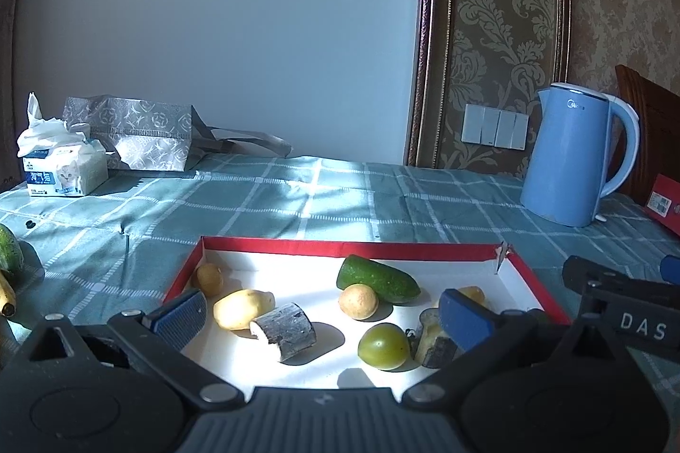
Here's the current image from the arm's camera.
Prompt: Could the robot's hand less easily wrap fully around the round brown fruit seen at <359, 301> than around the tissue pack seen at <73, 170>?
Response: no

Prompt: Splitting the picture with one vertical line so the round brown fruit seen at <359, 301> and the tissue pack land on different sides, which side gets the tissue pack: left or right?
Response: left

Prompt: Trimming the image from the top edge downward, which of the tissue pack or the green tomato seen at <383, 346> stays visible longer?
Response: the green tomato

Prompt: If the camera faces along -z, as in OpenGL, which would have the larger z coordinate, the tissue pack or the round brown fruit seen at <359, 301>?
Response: the round brown fruit

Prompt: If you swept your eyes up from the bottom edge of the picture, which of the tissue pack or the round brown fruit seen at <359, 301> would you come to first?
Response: the round brown fruit

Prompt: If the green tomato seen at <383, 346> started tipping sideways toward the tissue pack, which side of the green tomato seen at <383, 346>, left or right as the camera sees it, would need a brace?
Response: left

